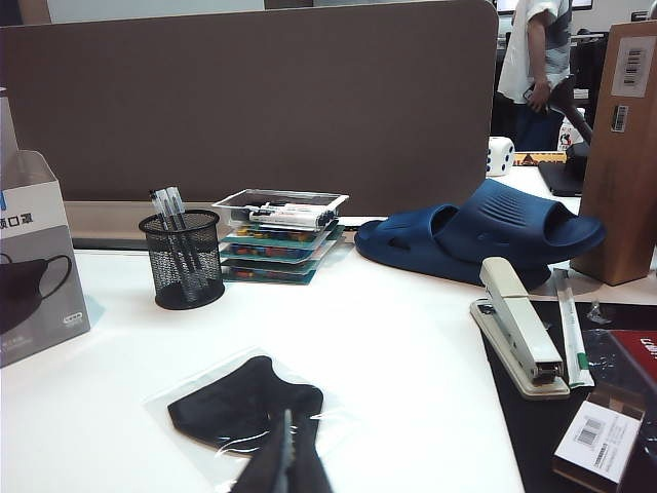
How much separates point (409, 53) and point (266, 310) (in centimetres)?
42.7

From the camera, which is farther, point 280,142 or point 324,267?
point 280,142

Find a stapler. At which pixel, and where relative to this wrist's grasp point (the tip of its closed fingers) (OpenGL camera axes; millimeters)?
[518,327], offset (167, -33, -306)

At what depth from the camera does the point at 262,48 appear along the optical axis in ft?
2.347

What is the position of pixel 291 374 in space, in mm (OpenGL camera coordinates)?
(-39, -118, -425)

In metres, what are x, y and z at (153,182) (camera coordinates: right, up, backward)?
(-0.321, 0.111, -0.831)

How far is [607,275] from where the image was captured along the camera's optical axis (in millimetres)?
574

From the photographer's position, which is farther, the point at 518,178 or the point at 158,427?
the point at 518,178

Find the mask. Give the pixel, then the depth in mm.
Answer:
[247, 404], 388 mm

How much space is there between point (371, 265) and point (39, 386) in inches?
15.89

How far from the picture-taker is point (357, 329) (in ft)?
1.625

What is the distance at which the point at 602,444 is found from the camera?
0.312 meters

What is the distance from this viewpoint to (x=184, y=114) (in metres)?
0.774

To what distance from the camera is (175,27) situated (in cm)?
72.4

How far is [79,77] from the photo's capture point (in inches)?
30.70

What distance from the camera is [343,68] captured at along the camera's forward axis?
0.707 m

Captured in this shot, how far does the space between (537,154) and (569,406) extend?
100.2cm

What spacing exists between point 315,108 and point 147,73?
28.1 cm

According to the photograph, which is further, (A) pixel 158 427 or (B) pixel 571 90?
(B) pixel 571 90
